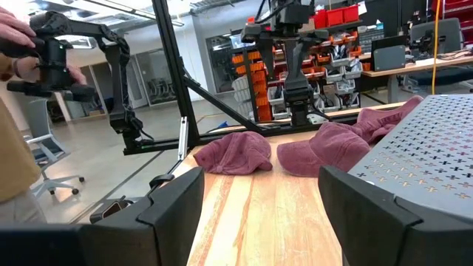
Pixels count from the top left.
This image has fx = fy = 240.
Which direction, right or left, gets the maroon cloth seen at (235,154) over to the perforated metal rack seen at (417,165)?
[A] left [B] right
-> B
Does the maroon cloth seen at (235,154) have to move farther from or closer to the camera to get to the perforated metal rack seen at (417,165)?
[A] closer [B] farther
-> A
